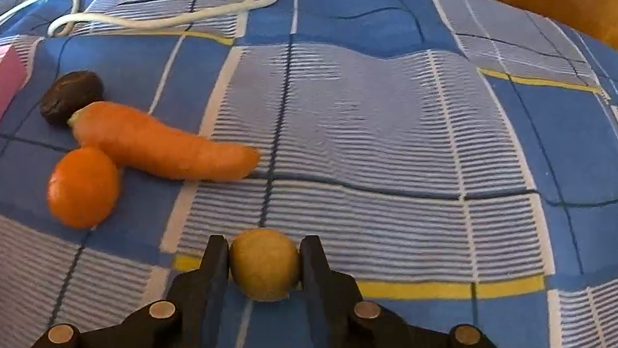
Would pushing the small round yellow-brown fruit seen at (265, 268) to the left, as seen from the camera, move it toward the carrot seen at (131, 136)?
yes
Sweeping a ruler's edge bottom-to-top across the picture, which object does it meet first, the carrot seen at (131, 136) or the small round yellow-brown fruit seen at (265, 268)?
the small round yellow-brown fruit
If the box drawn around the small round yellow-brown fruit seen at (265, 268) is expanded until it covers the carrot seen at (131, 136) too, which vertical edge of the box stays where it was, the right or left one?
right
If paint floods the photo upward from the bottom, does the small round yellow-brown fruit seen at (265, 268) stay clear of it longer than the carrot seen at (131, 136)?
no
